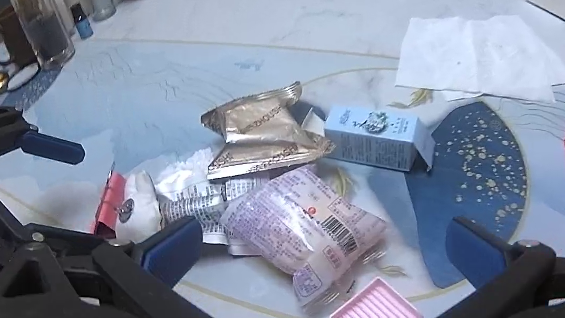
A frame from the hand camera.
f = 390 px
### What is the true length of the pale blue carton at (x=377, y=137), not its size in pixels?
8.8 centimetres

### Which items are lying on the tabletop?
There are a gold packet, a purple and white packet, a light blue carton, a pink ridged item, some white tissue and other small items.

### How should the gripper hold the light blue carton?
Gently, so it isn't crushed.

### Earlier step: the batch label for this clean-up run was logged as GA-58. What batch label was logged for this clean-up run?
GA-58

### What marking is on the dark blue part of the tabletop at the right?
It has a scattering of gold speckles.

